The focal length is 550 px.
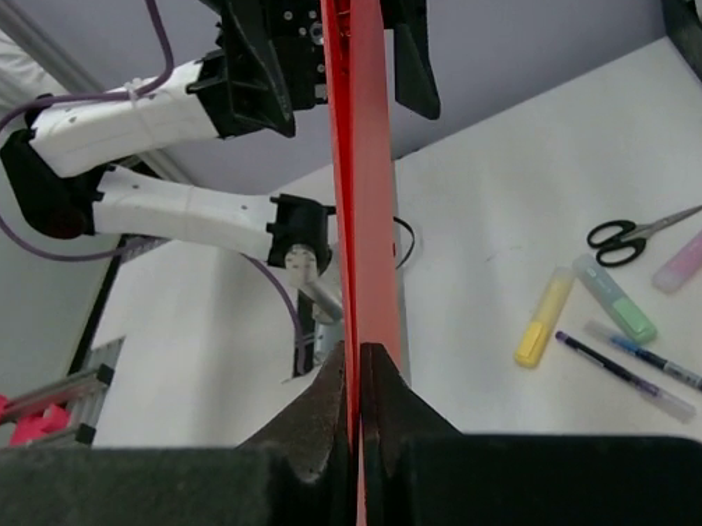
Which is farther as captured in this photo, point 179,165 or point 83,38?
point 179,165

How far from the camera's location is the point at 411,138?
899 mm

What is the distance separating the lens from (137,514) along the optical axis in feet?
0.11

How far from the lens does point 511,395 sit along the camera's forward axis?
0.54m

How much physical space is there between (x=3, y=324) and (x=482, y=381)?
2.47m

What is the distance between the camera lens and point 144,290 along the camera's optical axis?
1.05m

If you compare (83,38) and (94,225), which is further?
(83,38)

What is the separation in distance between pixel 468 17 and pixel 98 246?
2.69 m

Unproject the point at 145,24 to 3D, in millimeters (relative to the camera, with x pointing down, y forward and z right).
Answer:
(-333, 769, -287)

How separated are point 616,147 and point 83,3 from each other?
2.378ft

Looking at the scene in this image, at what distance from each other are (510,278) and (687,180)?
21.4cm

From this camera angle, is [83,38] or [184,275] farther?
[184,275]

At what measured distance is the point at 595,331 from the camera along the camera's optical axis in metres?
0.53

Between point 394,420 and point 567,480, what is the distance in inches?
2.22

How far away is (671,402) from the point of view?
45.8 centimetres

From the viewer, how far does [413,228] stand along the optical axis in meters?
0.77

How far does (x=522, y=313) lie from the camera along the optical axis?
0.59 metres

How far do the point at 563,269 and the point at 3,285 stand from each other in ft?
8.44

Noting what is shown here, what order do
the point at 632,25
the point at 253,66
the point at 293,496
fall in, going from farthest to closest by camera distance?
the point at 632,25
the point at 253,66
the point at 293,496

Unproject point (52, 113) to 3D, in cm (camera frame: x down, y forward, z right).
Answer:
(-14.7, 54.2, -29.4)

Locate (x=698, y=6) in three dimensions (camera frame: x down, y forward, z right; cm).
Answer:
(-27.7, 57.7, 37.4)

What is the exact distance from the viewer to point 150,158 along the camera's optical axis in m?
0.91

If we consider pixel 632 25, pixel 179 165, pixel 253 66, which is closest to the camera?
pixel 253 66
